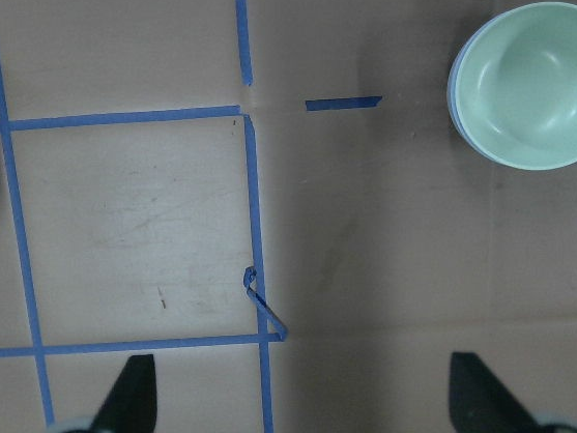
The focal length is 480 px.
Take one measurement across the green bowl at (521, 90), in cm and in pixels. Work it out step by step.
Real size: about 13.3 cm
Edges: (522, 6), (522, 168)
Size in the image = 168 - 6 = 162 px
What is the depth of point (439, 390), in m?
0.51
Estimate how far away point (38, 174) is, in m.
0.47
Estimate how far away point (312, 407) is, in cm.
51.5
